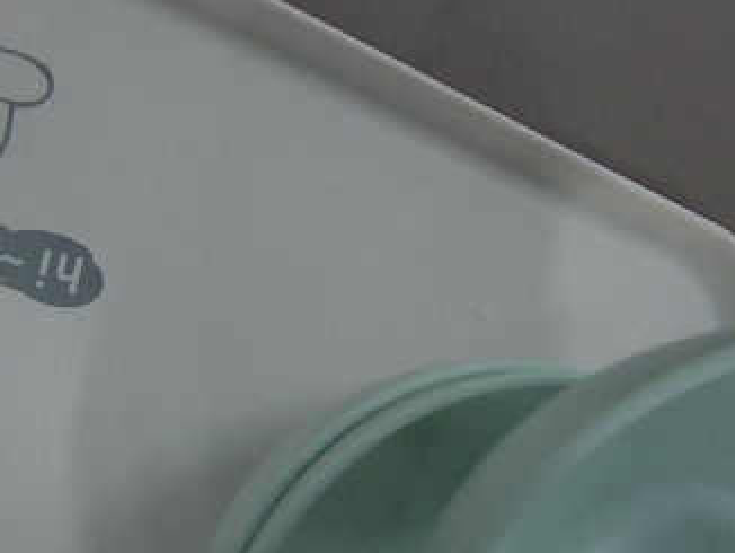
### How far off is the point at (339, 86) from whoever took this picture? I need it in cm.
27.0 centimetres.

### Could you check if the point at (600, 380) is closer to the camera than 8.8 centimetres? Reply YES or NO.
NO.

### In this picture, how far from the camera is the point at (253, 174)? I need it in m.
0.262 metres.

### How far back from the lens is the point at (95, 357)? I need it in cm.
24.8 centimetres.

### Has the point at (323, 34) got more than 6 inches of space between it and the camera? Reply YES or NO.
YES.

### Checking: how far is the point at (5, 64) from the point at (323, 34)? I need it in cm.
7.8 centimetres.

